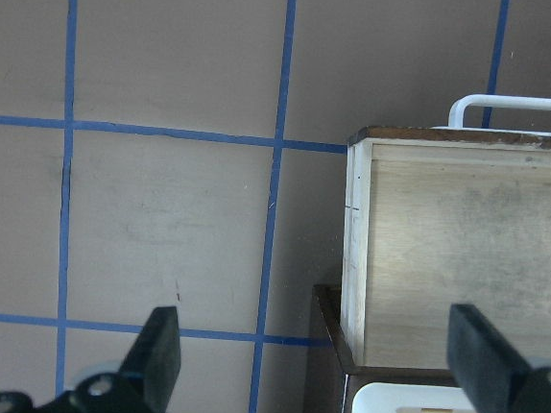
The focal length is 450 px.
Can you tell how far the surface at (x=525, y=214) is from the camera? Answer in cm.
41.8 cm.

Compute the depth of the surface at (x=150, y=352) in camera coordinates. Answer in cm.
11.7 cm.

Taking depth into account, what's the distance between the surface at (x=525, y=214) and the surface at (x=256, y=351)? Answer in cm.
33.6 cm.

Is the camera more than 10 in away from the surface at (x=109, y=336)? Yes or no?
Yes.

